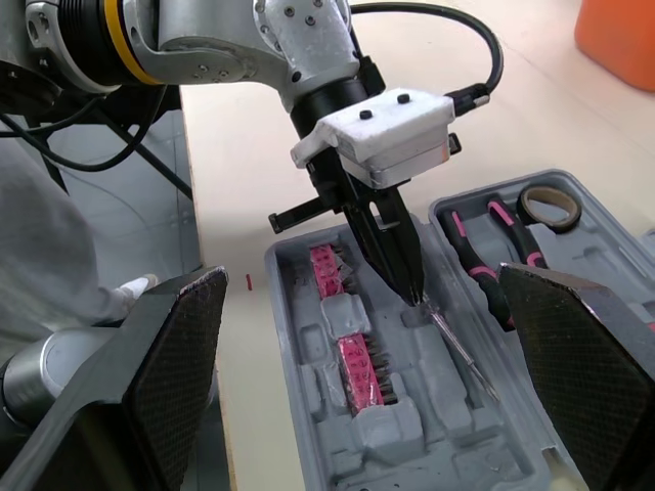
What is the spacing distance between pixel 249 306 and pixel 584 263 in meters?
0.240

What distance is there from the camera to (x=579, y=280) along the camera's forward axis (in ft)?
0.257

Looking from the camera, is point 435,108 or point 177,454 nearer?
point 177,454

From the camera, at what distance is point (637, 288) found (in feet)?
0.831

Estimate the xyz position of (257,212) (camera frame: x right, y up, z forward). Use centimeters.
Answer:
(-6.5, 3.2, 36.2)

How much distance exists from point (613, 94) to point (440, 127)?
351 mm

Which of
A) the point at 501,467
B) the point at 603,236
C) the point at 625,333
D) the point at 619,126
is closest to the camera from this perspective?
the point at 625,333

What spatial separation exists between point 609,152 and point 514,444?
27.6 cm

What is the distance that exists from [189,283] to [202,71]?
18.4cm

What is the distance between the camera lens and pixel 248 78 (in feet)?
0.766

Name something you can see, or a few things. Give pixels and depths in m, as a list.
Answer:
- tape roll [550,208]: 0.307 m

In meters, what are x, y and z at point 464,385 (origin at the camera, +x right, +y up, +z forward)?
(0.078, -0.079, 0.230)

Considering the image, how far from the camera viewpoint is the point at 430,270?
0.278 m

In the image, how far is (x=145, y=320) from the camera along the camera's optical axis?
69 millimetres

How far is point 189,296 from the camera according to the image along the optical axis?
79mm

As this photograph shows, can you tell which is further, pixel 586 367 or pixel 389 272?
pixel 389 272

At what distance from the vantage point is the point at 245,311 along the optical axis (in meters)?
0.300

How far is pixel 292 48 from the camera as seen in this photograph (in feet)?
0.703
